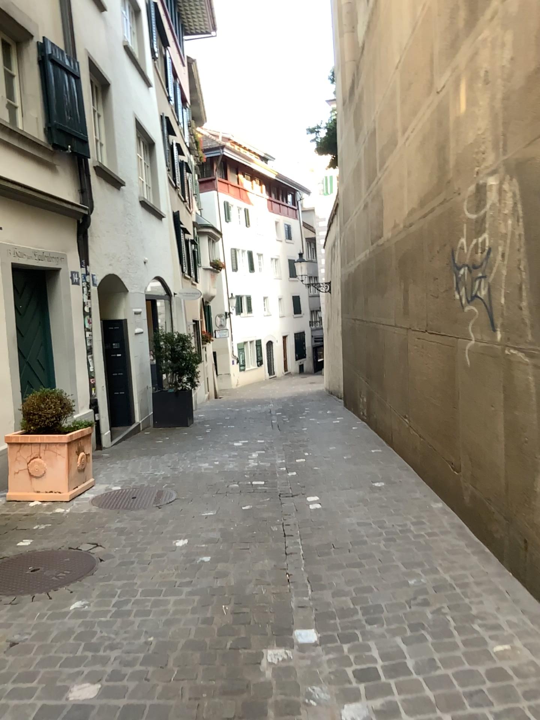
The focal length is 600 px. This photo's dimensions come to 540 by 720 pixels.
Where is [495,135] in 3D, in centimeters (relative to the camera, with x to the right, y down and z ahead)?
(110, -106, 294)

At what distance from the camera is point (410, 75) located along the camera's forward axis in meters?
4.92

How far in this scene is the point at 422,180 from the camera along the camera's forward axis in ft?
15.3

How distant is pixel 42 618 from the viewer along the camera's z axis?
2840 millimetres

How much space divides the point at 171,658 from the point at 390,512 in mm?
2149

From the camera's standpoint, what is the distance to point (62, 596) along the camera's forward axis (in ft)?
10.1

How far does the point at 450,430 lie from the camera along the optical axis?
13.4 ft

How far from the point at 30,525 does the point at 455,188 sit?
3.67m

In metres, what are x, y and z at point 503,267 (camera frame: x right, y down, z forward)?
(1.14, -0.41, 2.94)

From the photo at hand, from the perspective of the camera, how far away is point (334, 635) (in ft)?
8.43

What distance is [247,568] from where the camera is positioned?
3.35m

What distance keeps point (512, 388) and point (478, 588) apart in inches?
38.2

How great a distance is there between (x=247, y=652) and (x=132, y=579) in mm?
1034

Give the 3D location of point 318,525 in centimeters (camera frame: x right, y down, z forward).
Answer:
(33, 116, 401)

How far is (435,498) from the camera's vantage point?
176 inches

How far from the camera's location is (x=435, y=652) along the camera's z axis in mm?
2369

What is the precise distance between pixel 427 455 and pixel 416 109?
2.73 m

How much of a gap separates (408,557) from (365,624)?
80 cm
